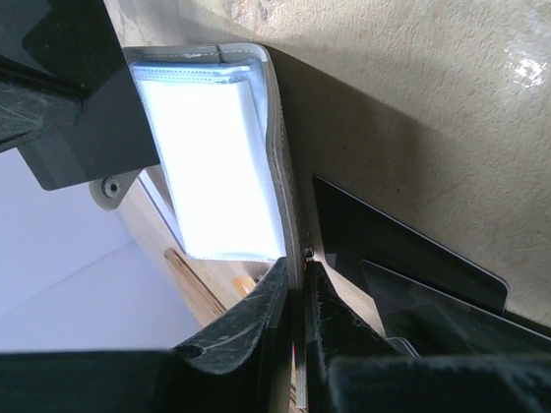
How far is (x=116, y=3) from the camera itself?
0.839 ft

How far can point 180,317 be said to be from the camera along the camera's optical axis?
2.716 ft

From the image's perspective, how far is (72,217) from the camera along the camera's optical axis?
82.4 cm

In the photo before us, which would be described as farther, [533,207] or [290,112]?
[290,112]

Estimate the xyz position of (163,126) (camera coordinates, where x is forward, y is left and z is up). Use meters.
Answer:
(0.179, 0.045, 0.033)

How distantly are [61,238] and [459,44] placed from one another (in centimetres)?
87.2

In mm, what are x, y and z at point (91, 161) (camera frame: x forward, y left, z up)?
(199, 82, 20)

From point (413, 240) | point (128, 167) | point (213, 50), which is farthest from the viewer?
point (128, 167)

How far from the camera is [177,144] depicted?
18.2 cm

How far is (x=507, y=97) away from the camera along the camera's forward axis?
0.087 m

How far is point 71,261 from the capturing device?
2.898 feet

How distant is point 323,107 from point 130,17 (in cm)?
16.4

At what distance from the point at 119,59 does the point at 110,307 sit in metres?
0.759

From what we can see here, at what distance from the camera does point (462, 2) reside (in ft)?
0.278

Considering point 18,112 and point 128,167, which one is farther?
point 128,167

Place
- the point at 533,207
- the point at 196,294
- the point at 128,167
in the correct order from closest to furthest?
1. the point at 533,207
2. the point at 128,167
3. the point at 196,294

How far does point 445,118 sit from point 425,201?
30 millimetres

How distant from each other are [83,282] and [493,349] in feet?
2.918

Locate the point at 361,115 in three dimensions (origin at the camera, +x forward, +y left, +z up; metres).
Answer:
(0.129, -0.027, 0.028)

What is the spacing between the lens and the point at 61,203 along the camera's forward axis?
2.594ft

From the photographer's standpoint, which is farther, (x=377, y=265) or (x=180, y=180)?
(x=180, y=180)

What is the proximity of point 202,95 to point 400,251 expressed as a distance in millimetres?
95

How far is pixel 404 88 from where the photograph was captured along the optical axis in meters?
0.110
